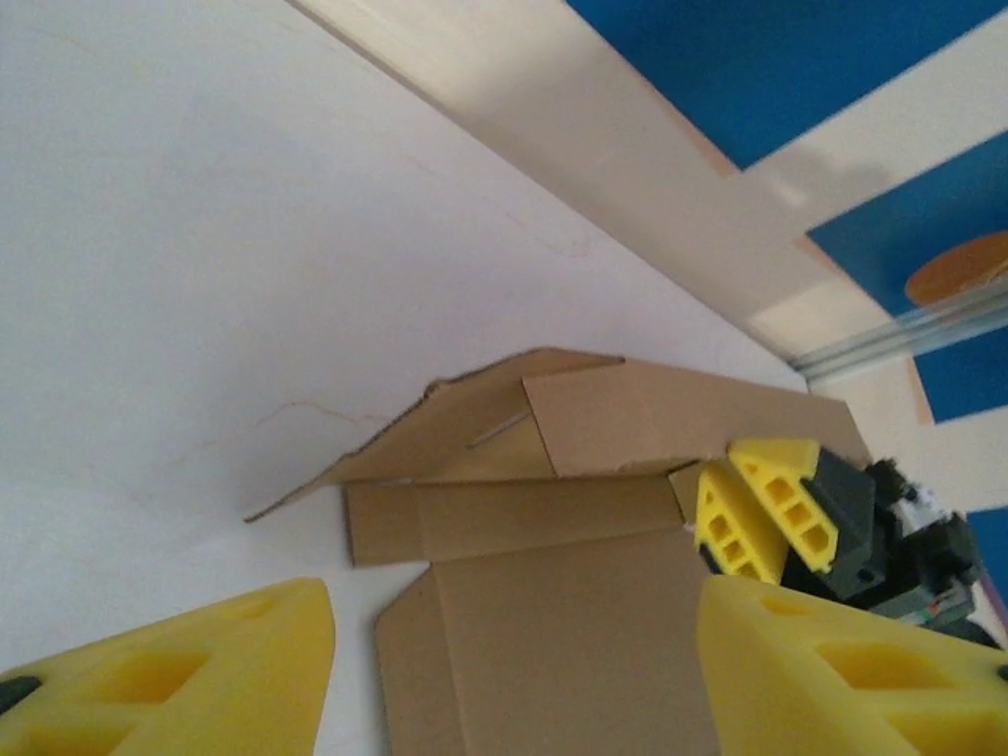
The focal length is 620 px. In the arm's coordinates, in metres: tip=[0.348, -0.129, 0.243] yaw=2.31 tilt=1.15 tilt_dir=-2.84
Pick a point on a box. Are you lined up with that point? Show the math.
Box: at (537, 476)
Spot straight below the gripper: (117, 688)
Gap right in the picture ≈ 0.220 m
Gap up in the picture ≈ 0.139 m
Picture right, in the arm's axes = (cos(yaw), sin(yaw)) = (cos(2.31), sin(2.31)) = (-0.674, 0.739)
Picture up, in the arm's axes = (-sin(yaw), cos(yaw)) = (-0.739, -0.674)
Move = gap right × picture right + gap up × picture up = 0.220 × (-0.674, 0.739) + 0.139 × (-0.739, -0.674) = (-0.251, 0.069) m
New position = tip + move = (0.348, -0.129) + (-0.251, 0.069) = (0.097, -0.060) m
Distance to move = √((-0.251)² + 0.069²) = 0.260 m
Lined up (within 0.02 m)? 0.260 ≥ 0.02, so no
